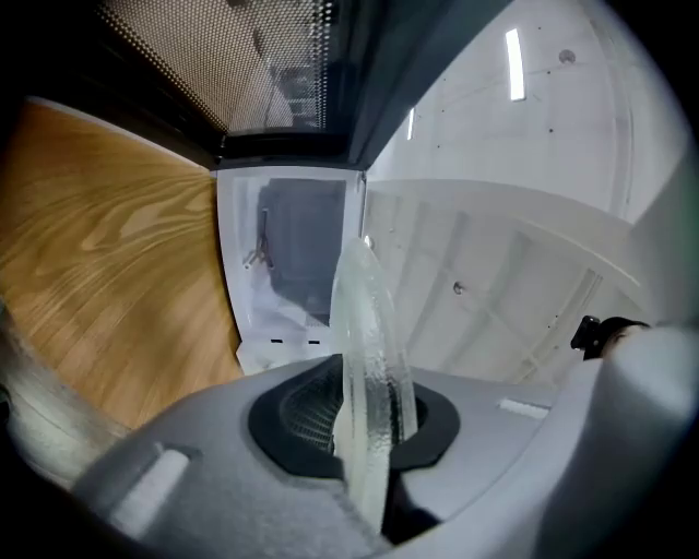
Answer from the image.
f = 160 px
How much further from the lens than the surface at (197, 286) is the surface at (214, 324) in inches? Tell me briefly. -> The surface at (214, 324) is farther by 1.6 inches.
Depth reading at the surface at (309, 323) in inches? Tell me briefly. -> Around 13.1 inches.
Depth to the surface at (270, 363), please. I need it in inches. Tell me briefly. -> The depth is 11.6 inches.
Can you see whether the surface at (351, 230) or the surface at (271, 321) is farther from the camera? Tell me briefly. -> My answer is the surface at (271, 321).
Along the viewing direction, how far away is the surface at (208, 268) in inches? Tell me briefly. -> Depth: 8.7 inches.
